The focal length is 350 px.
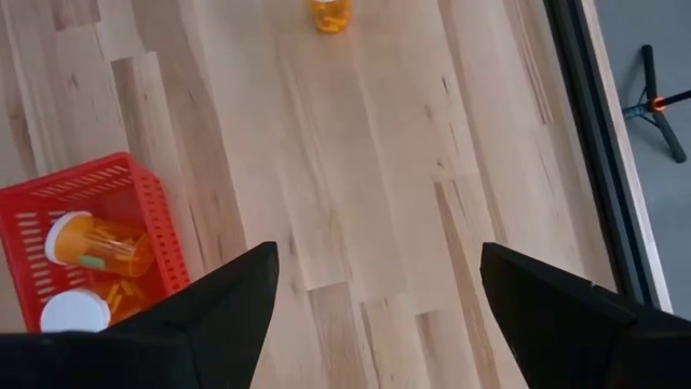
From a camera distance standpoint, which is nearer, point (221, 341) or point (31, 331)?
point (221, 341)

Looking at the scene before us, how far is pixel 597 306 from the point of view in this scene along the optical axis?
0.217 feet

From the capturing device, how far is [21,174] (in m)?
0.324

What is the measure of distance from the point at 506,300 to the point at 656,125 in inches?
55.25

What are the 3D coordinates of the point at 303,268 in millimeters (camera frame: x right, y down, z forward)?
(-42, 67, 319)

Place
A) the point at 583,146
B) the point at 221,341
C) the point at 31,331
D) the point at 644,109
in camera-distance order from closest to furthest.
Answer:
1. the point at 221,341
2. the point at 31,331
3. the point at 583,146
4. the point at 644,109

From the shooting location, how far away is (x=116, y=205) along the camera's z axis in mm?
317

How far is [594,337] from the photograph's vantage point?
0.211ft

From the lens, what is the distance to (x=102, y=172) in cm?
27.9

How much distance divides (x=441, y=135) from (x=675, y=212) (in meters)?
1.286

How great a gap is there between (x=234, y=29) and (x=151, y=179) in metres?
0.157

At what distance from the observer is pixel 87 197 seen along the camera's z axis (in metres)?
0.315

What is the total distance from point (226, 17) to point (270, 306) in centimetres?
31.6

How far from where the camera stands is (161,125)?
324 millimetres

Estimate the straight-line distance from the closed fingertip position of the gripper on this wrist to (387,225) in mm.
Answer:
211

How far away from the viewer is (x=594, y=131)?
301 millimetres

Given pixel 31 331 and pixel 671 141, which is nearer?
pixel 31 331

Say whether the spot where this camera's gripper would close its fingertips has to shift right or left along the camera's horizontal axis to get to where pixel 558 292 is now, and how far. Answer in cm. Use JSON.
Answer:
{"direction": "right", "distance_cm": 3.3}

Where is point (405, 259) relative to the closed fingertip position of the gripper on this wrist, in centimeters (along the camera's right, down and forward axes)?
(3.9, 4.0, 20.9)

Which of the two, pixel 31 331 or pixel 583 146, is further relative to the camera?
pixel 583 146

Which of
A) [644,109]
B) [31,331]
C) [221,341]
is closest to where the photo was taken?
[221,341]

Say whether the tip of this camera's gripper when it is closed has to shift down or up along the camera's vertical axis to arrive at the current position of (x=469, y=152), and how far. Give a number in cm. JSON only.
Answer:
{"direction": "up", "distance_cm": 5.7}

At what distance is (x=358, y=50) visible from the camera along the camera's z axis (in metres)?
0.324

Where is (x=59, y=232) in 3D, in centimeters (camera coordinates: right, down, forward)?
(-23.3, 3.0, 27.8)

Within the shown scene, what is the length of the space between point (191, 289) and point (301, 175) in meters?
0.251

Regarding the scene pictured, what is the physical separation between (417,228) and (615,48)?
1288 mm

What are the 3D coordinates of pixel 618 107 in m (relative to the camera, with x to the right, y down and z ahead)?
(0.244, -0.080, 0.316)
